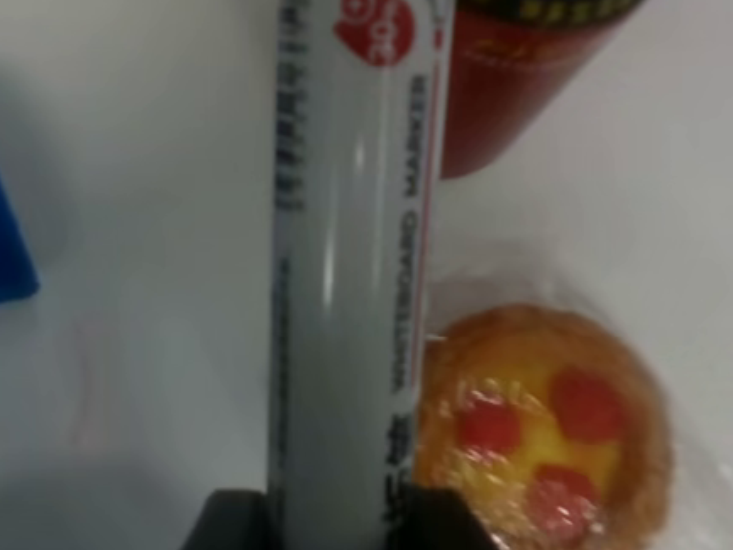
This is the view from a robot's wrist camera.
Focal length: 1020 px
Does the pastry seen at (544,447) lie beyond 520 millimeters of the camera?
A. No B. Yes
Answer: A
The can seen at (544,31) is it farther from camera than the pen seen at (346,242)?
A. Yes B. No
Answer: A
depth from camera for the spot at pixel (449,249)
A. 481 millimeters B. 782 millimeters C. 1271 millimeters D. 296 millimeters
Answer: D
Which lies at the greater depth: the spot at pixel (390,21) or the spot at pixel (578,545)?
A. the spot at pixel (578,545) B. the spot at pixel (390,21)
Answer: A
